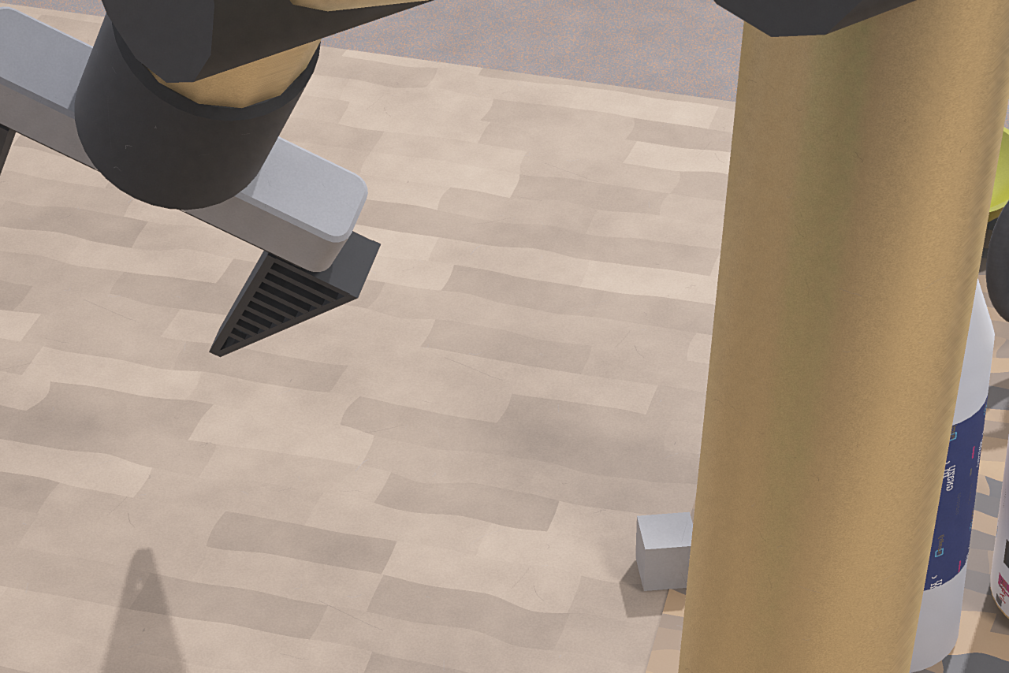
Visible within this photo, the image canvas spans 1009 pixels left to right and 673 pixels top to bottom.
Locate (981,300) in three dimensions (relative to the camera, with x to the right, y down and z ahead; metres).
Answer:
(0.168, -0.013, 0.958)

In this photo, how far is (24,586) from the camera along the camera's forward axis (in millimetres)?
1073

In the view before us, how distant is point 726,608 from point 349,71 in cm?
74.4

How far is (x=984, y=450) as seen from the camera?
114.3 cm

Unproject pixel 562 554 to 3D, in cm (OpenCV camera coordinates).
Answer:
(2.3, 8.7, 108.9)

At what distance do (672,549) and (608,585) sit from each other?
1.28 inches

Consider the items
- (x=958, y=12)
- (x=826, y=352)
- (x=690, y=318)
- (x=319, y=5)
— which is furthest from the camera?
(x=690, y=318)

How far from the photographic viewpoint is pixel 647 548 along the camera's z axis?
1.057 m

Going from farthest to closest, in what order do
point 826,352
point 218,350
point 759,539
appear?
point 218,350
point 759,539
point 826,352

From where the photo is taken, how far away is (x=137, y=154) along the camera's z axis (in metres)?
0.908

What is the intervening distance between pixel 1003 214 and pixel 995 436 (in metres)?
0.094

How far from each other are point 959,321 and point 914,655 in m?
0.387

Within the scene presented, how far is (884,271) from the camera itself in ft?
2.078

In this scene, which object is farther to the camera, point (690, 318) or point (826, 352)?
point (690, 318)

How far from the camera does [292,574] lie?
3.540 ft

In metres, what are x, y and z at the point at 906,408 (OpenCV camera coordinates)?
(0.098, 0.018, 0.663)

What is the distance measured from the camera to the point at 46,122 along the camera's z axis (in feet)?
3.121

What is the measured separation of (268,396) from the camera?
1178 mm

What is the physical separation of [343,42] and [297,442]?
1883 mm

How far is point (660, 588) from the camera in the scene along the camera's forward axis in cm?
106.9

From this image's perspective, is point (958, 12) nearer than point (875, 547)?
Yes

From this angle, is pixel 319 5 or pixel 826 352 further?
pixel 319 5

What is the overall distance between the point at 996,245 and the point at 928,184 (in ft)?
1.760
